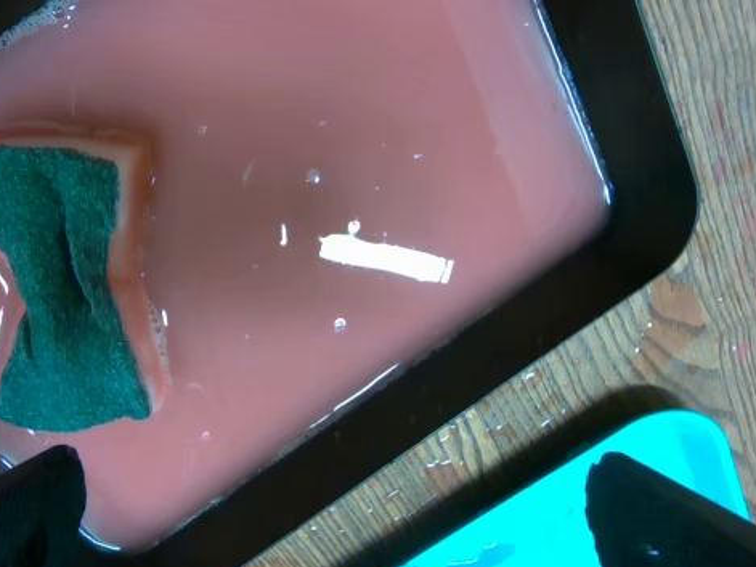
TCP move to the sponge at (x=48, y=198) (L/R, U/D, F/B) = Left 8 centimeters / up 3 centimeters / forward 7 centimeters.
